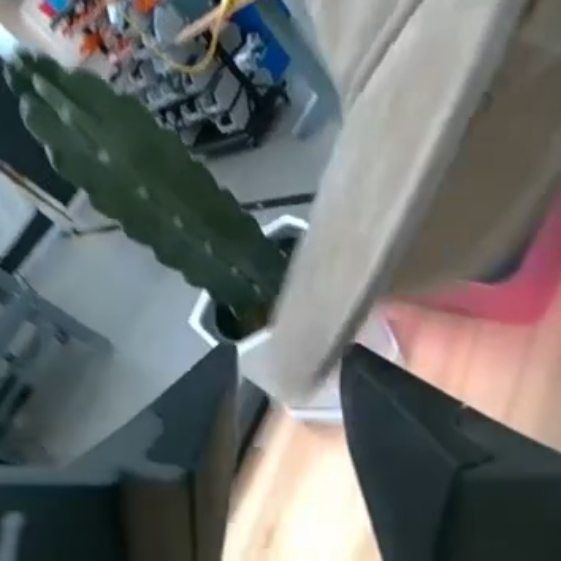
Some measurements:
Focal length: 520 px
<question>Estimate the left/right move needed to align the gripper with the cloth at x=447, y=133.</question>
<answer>Should be 2.2 centimetres right.</answer>
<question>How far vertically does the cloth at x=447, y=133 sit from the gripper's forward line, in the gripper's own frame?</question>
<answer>I'd say 5.0 centimetres up.</answer>
